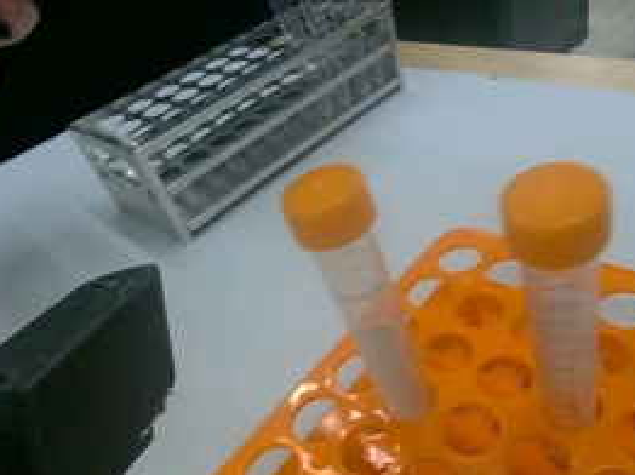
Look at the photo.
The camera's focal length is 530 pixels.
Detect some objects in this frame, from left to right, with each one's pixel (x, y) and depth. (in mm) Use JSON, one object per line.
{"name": "metal test tube rack", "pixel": [185, 146], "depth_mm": 356}
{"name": "glass test tube", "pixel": [330, 212], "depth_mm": 116}
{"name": "glass test tube", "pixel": [376, 32], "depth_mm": 430}
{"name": "glass test tube", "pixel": [556, 216], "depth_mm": 97}

